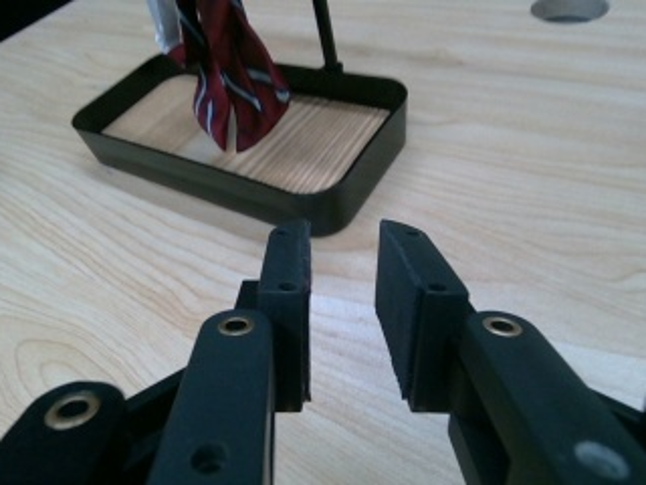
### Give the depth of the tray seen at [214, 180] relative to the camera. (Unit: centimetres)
22.2

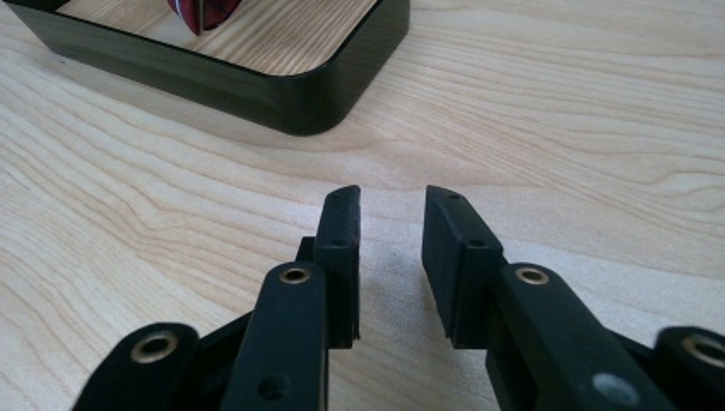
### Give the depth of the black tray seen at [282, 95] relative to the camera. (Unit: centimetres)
13.4

